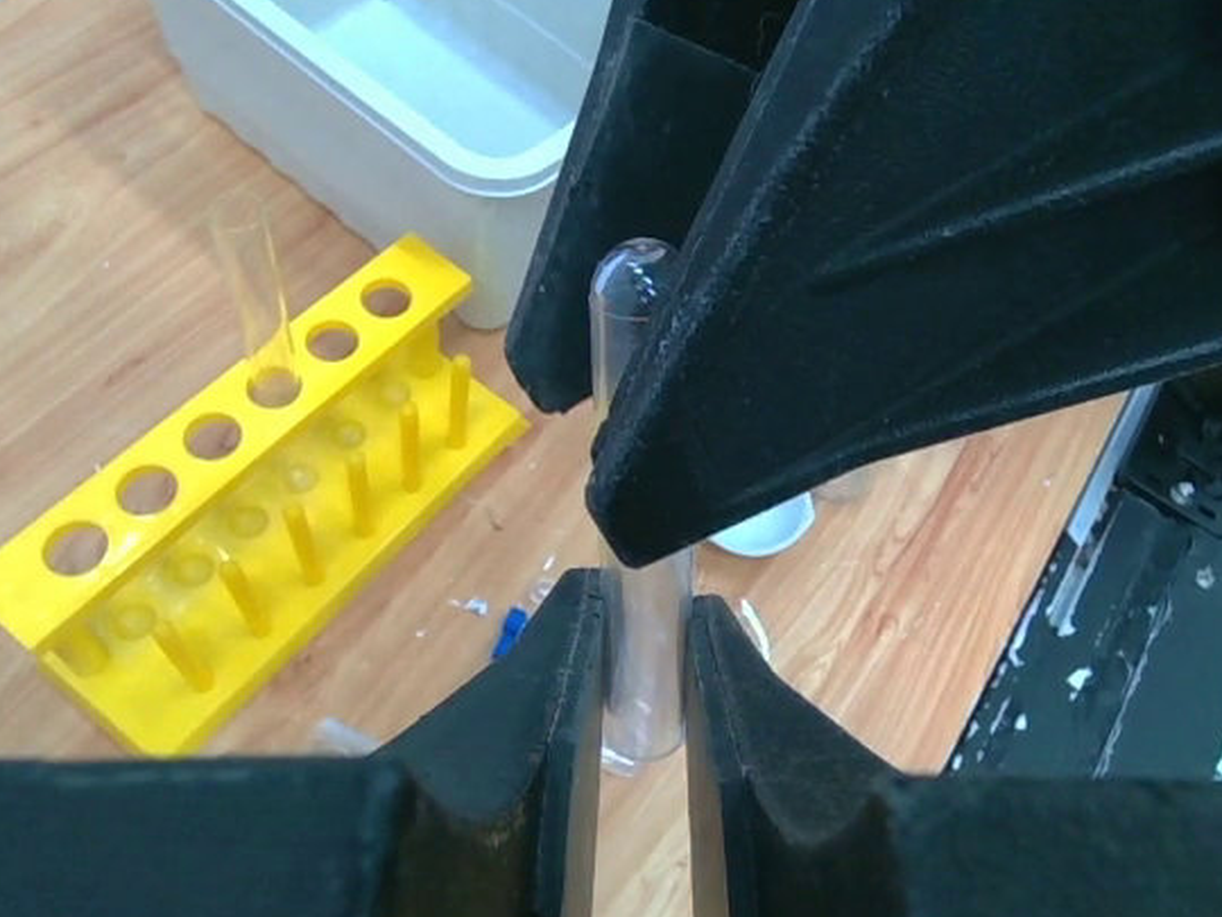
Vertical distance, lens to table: 0.44 meters
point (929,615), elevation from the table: 0.00 meters
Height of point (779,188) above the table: 0.38 meters
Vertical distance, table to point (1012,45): 0.39 meters
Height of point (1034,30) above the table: 0.39 meters
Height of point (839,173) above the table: 0.38 meters
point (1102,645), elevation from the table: 0.00 meters
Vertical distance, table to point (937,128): 0.39 meters
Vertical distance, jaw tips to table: 0.30 meters
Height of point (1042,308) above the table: 0.37 meters
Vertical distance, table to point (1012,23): 0.39 meters
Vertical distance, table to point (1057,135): 0.39 meters
